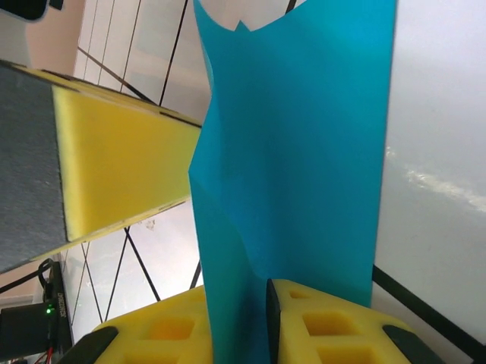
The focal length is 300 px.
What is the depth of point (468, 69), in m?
0.067
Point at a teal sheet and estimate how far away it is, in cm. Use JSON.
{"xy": [285, 170], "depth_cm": 10.4}
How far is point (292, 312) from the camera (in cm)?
6.9
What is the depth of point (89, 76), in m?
0.404
